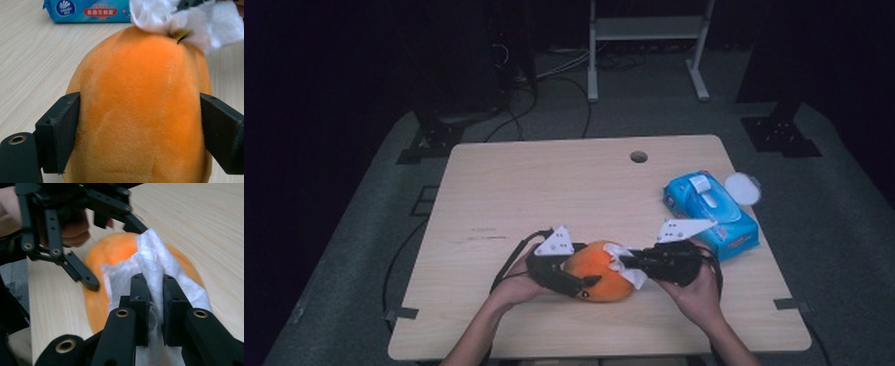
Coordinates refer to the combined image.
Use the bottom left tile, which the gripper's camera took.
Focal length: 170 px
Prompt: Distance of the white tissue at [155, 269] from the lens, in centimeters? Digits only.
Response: 9.7

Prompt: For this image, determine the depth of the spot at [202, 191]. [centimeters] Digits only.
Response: 41.4

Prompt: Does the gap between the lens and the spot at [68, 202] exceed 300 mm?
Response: no

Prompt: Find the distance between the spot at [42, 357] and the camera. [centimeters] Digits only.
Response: 5.1

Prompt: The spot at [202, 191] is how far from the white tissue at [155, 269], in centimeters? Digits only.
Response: 42.7

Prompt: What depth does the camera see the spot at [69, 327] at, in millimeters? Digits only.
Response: 228

